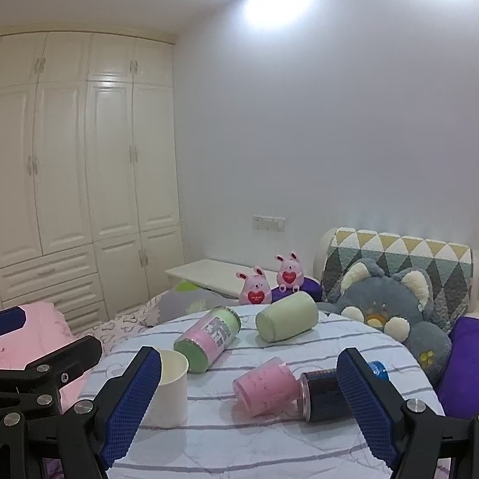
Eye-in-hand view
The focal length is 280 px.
What distance is the pink-and-green can at (208, 340) from the camera at?
42.1 cm

Does the pale green cup at (288, 317) surpass 20 cm in width? Write 1 for yes and 0 for no.
0

For the pink cup at (264, 386) and the pale green cup at (288, 317), whose distance to the camera is larger?
the pale green cup

Give the 3D distance separating the dark blue can at (324, 395) and the pink cup at (264, 386).
7.4 cm

What length does the pale green cup at (288, 317) have?
12.1 cm

